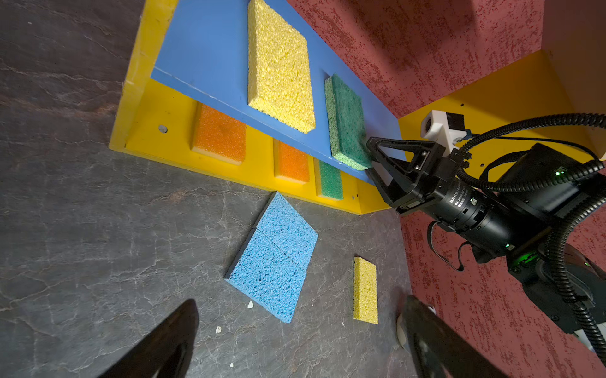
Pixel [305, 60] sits 253mm from the camera.
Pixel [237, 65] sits 194mm from the camera.
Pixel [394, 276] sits 623mm from the camera.
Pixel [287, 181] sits 393mm from the camera.
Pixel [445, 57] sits 525mm from the camera.
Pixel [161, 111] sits 265mm from the camera.
